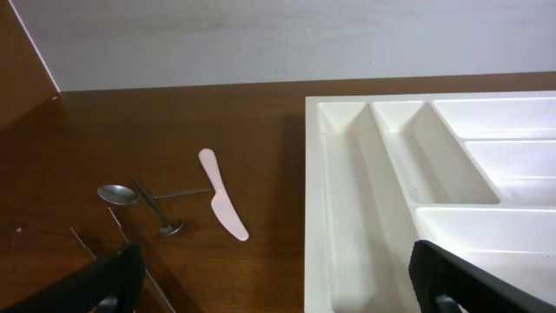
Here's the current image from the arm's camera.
Q: Farther one, point (490, 16) or point (242, 270)?
A: The farther one is point (490, 16).
Q: Which of point (403, 185) and point (208, 52) is at the front, depth-wise?
A: Closer: point (403, 185)
Q: Who is nearer to the camera, point (131, 189) or point (30, 16)?
A: Point (131, 189), it seems.
Q: What's the distance to point (460, 84) from the camera position?
A: Around 54 centimeters.
Q: Judging from the image, how far is point (403, 185) from point (490, 16)?
A: Estimated: 47 centimeters.
Q: How far apart are point (30, 16) and point (208, 52) in real space, point to point?
A: About 36 centimeters.
